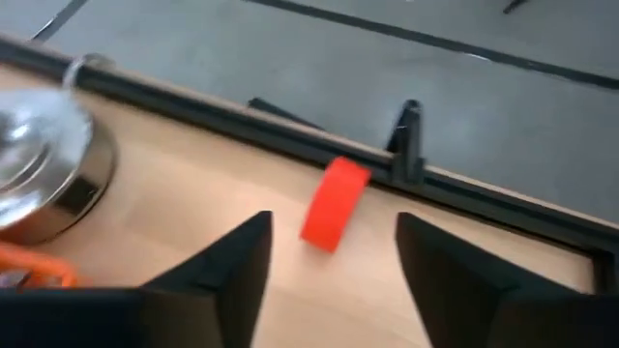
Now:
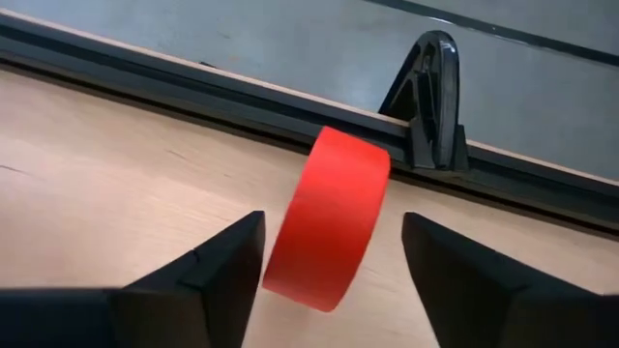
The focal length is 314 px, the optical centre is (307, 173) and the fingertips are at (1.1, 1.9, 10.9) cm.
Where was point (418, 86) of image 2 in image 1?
[401, 133]
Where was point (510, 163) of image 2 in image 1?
[452, 182]
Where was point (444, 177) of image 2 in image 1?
[409, 189]
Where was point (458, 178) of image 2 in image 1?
[418, 190]
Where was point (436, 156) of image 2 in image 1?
[405, 176]
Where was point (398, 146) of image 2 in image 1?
[385, 169]
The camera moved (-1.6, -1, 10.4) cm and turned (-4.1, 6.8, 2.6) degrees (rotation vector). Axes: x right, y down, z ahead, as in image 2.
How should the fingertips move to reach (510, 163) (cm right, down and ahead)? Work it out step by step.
Same point in image 1: (452, 182)
Lens distortion: small
Corrected for the turn = (452, 182) rotated by (4.1, -6.8, -2.6) degrees = (409, 154)
Disparity in x = 409 − 510 = -101 px
Pixels from centre = 409 − 307 = 102 px
Depth = (focal length × move right − pixels from centre × move ahead) ÷ disparity = (314 × (-1.6) − 102 × 10.4) ÷ (-101) = (-502.4 − 1060.8) ÷ (-101) = -1563.2 ÷ (-101) = 15.5 cm
Right of the camera = (x − centre x) × depth ÷ focal length = (510 − 307) × 15.5 ÷ 314 = 10.0 cm
Down from the camera = (y − centre y) × depth ÷ focal length = (163 − 173) × 15.5 ÷ 314 = -0.5 cm
Offset = (right, down, depth) − fingertips = (10.0, -0.5, 15.5) − (1.1, 1.9, 10.9) = (8.9, -2.4, 4.6) cm
Between the fingers? no
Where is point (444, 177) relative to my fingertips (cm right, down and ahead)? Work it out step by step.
Same point in image 1: (409, 189)
Lens distortion: small
Corrected for the turn = (409, 189) rotated by (4.1, -6.8, -2.6) degrees = (369, 163)
Disparity in x = 369 − 444 = -75 px
Pixels from centre = 369 − 307 = 62 px
Depth = (focal length × move right − pixels from centre × move ahead) ÷ disparity = (314 × (-1.6) − 62 × 10.4) ÷ (-75) = (-502.4 − 644.8) ÷ (-75) = -1147.2 ÷ (-75) = 15.3 cm
Right of the camera = (x − centre x) × depth ÷ focal length = (444 − 307) × 15.3 ÷ 314 = 6.7 cm
Down from the camera = (y − centre y) × depth ÷ focal length = (177 − 173) × 15.3 ÷ 314 = 0.2 cm
Offset = (right, down, depth) − fingertips = (6.7, 0.2, 15.3) − (1.1, 1.9, 10.9) = (5.6, -1.7, 4.4) cm
Between the fingers? no
